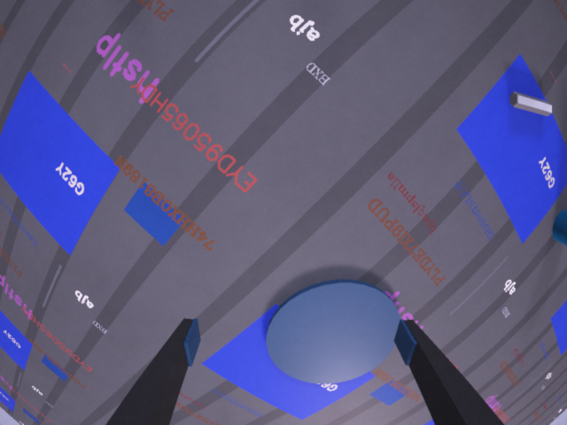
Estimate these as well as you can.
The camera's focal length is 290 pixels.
**Question:** How far is it from the coaster at (332,331) over to the spot at (11,51)?
**Answer:** 28.3cm

**Question:** Give me the depth of the coaster at (332,331).
**Answer:** 16.4cm

**Question:** From where this photo was taken, how far away is the spot at (3,54)?
**Answer:** 11.2cm

**Question:** Under 8cm from the camera, the spot at (31,346)? True or false?
**Answer:** false

**Question:** In this image, which is closer: the spot at (306,113) or the spot at (49,278)?
**Answer:** the spot at (306,113)

**Question:** Distance from camera to the spot at (36,359): does it exceed 10cm? True or false?
**Answer:** true

**Question:** how far the spot at (3,54) from the spot at (234,219)
**Answer:** 20.4cm

